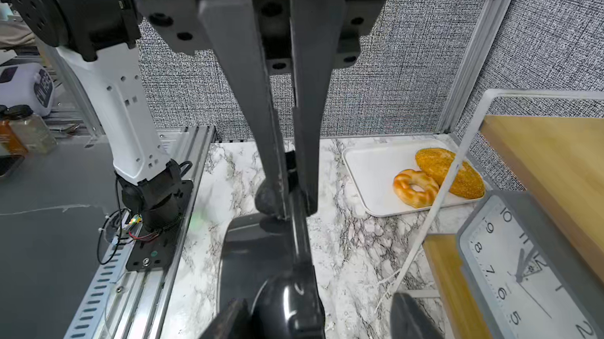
- Figure out whether the bell seen at (286, 321) lies left or right of the hand.
- left
